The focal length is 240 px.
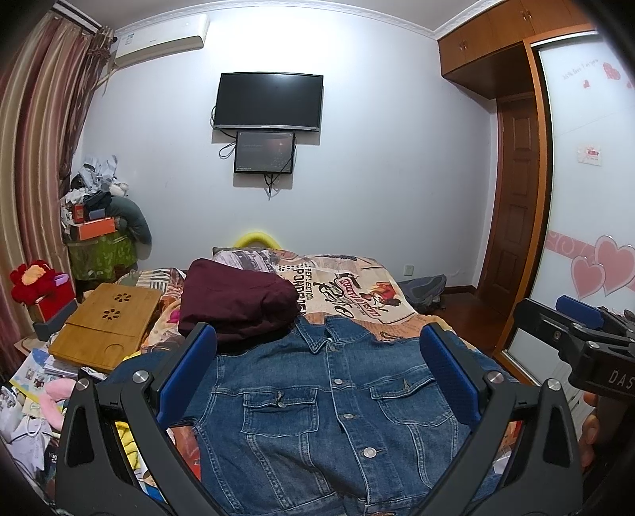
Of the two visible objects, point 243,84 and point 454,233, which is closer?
point 243,84

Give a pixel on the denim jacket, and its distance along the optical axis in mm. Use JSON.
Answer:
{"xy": [318, 417], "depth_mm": 317}

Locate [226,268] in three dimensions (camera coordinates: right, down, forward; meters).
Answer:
(-0.241, 0.035, 0.615)

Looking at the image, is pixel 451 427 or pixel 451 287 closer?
pixel 451 427

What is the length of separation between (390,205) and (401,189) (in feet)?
0.50

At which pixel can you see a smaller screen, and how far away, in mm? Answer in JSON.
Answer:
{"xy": [265, 153], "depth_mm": 1440}

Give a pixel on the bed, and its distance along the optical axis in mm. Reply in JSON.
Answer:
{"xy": [357, 286], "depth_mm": 933}

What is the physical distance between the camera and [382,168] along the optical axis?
1.65 metres

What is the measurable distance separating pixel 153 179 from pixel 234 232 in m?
0.74

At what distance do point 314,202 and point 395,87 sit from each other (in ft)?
3.67

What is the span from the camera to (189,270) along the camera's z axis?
592 millimetres

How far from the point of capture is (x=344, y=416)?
1.029ft

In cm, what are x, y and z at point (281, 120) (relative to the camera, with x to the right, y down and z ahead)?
(-23.6, -87.3, 138.5)

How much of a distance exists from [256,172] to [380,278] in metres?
1.03

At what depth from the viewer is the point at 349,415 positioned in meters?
0.31

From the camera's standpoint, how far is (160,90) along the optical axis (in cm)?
119.4

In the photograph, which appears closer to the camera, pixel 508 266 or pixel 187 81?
pixel 187 81

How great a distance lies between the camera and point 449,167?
1726 mm

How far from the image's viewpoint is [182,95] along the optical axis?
125.2 centimetres

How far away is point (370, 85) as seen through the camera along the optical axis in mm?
1443
